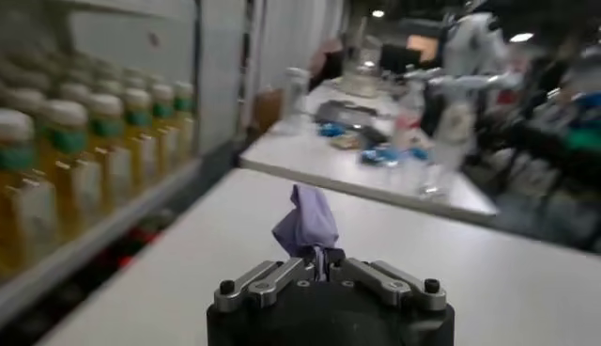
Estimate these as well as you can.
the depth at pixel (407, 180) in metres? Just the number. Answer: 0.771
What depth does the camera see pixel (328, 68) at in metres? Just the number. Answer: 4.835
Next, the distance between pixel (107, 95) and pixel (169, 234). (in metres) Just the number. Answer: 0.253
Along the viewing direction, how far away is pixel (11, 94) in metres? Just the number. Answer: 0.420
